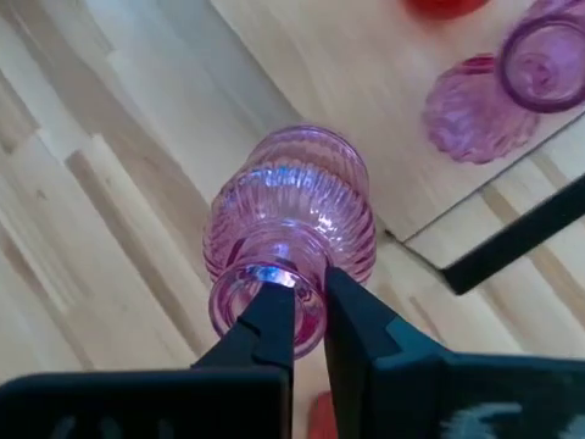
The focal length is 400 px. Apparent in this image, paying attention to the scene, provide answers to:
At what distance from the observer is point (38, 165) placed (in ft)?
1.15

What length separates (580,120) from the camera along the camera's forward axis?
29.6 cm

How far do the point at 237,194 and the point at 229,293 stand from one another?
1.40 inches

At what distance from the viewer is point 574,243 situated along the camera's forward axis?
0.30 metres

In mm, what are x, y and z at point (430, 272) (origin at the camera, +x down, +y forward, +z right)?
(41, 313, 106)

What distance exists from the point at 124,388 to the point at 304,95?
0.866 ft

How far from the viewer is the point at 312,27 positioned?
0.27 meters

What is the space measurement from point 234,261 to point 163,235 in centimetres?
25.0

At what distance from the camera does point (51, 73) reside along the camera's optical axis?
1.130 feet

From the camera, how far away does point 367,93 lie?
0.27 metres

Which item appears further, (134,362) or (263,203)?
(134,362)

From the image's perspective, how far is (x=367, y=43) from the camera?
269 mm

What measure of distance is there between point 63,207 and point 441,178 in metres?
0.32

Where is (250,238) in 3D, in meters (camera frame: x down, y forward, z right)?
(0.005, 0.111, -0.012)

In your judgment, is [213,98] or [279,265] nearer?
[279,265]

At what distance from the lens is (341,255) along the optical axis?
0.12 meters

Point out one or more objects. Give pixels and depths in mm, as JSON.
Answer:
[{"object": "ribbed pink vase", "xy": [289, 214], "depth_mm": 117}]

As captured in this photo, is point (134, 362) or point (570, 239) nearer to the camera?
point (570, 239)
